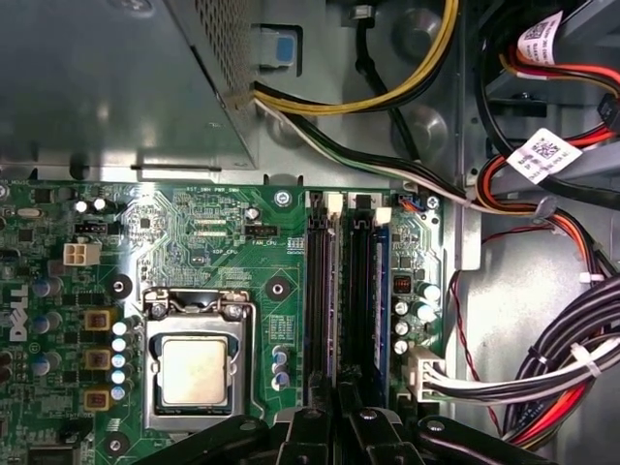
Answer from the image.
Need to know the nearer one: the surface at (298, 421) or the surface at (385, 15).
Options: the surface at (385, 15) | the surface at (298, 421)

the surface at (298, 421)

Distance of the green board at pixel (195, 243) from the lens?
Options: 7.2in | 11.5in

7.2in

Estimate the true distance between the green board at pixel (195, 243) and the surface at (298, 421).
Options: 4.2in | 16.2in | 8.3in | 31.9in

4.2in

